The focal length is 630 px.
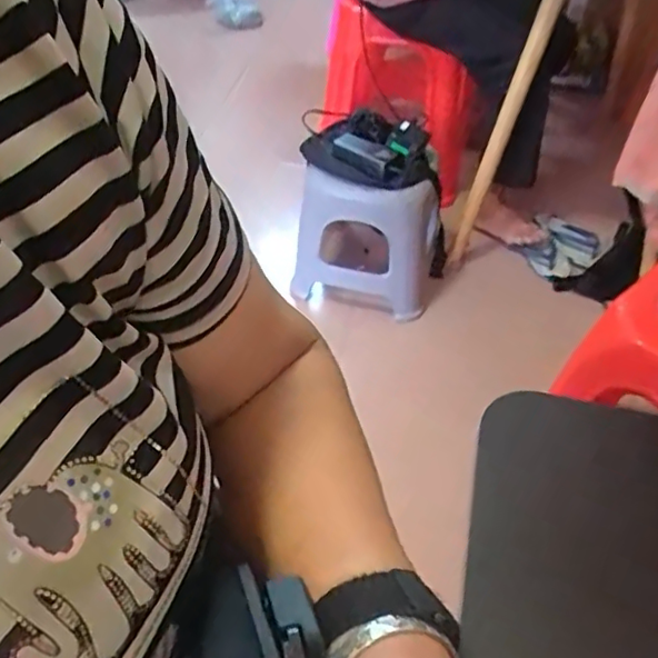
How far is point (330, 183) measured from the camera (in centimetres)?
129.9

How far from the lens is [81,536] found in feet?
0.648

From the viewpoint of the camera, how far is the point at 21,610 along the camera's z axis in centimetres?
18.1

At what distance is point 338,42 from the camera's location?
4.888 ft

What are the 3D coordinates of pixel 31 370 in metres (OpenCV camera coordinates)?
(-0.089, 0.012, 0.189)

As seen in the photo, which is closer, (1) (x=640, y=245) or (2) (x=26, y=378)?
(2) (x=26, y=378)

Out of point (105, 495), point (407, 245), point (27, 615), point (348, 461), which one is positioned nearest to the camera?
point (27, 615)

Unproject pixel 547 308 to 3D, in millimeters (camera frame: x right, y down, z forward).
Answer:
(463, -44, 1344)

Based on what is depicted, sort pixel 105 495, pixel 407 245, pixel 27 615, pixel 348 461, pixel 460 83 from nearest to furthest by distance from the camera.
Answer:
pixel 27 615 < pixel 105 495 < pixel 348 461 < pixel 407 245 < pixel 460 83

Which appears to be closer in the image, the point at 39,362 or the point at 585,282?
the point at 39,362

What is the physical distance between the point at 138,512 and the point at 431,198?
1144 millimetres

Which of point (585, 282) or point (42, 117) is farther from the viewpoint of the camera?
point (585, 282)

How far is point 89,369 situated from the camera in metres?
0.198

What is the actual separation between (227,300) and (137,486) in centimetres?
10.1

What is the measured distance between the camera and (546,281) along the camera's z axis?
5.181 feet

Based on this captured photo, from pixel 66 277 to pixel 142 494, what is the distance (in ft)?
0.250

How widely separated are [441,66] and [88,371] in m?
1.404

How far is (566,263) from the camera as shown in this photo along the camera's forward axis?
5.103 ft

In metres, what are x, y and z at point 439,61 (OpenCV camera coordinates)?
(0.248, -0.600, 1.424)

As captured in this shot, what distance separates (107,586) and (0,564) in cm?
3.5

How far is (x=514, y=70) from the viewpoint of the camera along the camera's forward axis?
4.405 ft

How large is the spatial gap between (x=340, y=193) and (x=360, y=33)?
0.417 metres

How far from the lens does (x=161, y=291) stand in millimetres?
247
